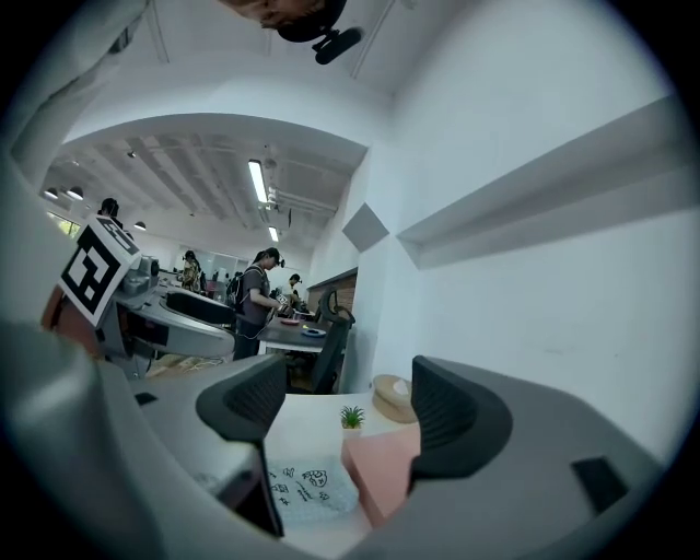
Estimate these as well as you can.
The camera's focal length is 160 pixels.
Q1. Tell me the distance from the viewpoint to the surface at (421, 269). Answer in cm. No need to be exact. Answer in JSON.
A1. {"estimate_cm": 80}

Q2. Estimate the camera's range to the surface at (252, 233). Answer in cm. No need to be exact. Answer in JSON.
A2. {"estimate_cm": 430}

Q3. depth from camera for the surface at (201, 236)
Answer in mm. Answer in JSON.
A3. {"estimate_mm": 3804}

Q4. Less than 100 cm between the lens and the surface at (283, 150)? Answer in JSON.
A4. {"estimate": false}

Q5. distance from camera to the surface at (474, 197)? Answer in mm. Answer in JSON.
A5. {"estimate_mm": 416}

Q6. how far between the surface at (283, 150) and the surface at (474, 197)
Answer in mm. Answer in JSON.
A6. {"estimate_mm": 2709}

